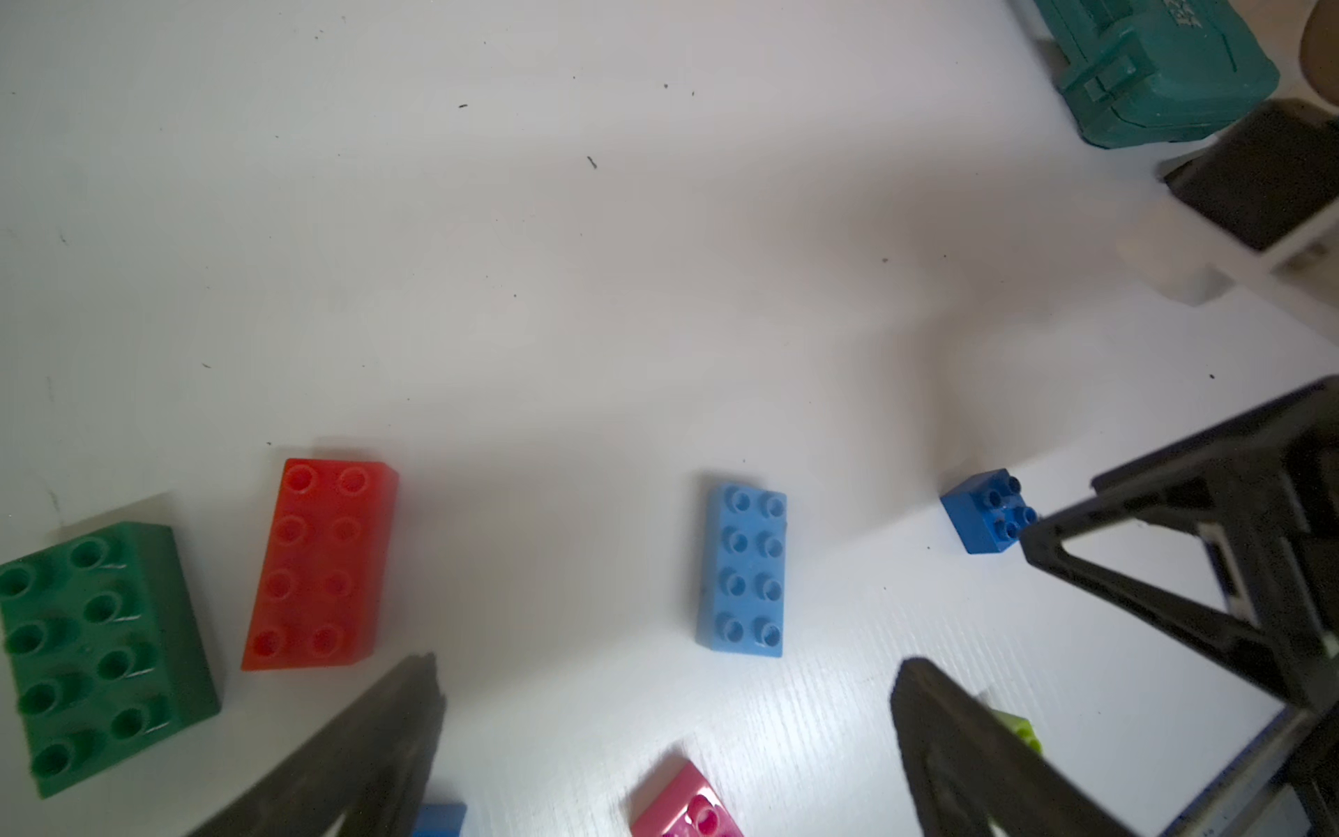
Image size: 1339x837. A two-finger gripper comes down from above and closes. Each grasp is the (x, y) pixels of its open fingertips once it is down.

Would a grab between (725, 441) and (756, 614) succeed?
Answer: No

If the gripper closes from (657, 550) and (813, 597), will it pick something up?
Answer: Yes

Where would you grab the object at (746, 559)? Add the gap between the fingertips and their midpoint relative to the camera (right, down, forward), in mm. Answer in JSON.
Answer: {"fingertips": [[679, 558], [793, 575]], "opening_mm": 55, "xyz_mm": [32, 63, 208]}

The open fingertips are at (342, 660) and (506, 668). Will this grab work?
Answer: No

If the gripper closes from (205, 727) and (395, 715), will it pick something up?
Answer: No

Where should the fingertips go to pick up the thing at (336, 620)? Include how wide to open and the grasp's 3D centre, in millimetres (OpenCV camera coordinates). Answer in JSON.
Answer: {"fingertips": [[245, 559], [416, 559]], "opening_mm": 55, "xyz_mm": [-121, 49, 170]}

